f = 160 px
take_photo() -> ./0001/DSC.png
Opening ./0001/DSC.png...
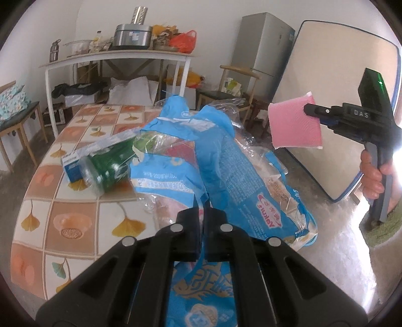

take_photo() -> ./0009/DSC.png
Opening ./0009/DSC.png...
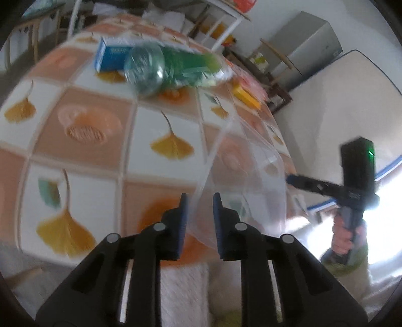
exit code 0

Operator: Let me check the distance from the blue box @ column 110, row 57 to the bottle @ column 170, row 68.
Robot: Approx. 9.2 cm
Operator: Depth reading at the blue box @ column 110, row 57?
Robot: Approx. 14.3 cm
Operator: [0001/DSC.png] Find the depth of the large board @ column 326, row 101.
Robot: Approx. 112.6 cm
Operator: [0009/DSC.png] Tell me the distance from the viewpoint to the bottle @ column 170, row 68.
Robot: Approx. 15.0 cm
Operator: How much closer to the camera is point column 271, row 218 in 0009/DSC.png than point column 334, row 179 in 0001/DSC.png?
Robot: 87.6 cm
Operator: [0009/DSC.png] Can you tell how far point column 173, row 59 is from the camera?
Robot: Approx. 14.9 cm
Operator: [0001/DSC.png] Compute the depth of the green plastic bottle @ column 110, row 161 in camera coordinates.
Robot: Approx. 21.0 cm
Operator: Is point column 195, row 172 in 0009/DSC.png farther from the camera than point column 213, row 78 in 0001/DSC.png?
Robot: No
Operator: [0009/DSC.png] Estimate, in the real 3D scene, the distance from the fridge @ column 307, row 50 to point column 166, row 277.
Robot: Approx. 230.0 cm
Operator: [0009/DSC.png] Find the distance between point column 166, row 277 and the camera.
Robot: Approx. 10.2 cm
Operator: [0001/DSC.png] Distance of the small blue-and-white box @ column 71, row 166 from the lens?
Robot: Approx. 20.2 cm
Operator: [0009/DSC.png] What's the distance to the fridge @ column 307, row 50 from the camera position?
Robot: Approx. 122.8 cm
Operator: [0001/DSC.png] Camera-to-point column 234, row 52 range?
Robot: Approx. 195.6 cm
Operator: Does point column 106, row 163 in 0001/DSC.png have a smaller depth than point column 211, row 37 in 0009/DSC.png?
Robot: Yes
